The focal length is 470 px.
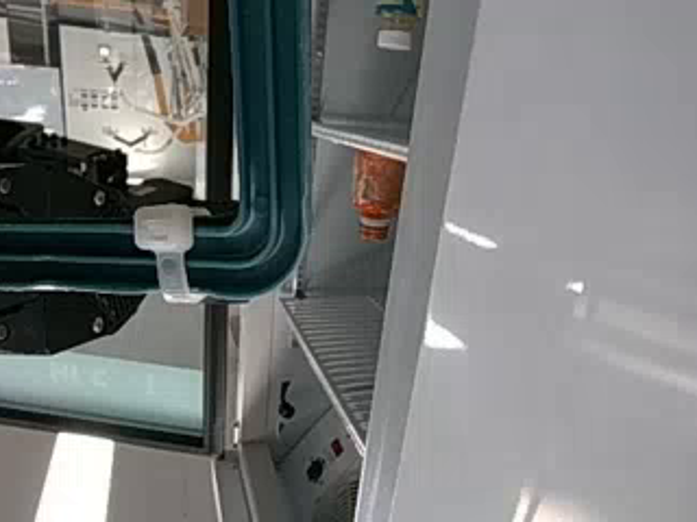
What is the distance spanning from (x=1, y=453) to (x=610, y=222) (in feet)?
7.415

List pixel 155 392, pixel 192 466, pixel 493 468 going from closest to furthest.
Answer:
pixel 493 468
pixel 155 392
pixel 192 466

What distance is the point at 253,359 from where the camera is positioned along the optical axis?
2.622ft

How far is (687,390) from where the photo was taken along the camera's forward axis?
340 mm

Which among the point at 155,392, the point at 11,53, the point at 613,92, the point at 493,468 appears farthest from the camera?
the point at 155,392

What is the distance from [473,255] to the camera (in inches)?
9.71

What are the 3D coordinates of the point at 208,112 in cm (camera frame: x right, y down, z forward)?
(-20.7, -22.0, 67.5)

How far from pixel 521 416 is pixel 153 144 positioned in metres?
0.655

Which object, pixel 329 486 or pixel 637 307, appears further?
pixel 329 486

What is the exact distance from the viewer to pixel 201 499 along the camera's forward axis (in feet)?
6.409

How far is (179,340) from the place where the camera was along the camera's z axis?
2.689ft

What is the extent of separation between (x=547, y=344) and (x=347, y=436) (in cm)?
59.7

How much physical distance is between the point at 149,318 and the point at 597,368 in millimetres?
717

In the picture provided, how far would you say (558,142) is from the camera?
0.243m

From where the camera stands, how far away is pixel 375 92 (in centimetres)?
72.4

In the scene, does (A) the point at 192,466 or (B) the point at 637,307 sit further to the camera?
(A) the point at 192,466

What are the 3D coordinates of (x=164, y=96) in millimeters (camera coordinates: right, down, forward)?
(-286, -256, 704)

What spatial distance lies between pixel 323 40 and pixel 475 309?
560mm

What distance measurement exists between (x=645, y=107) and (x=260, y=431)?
2.529 ft

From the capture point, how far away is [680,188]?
0.277 m

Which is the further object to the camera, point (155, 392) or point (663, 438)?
point (155, 392)

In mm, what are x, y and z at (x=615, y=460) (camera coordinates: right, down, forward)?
(182, 137, 341)

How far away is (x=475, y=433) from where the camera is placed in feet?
0.951
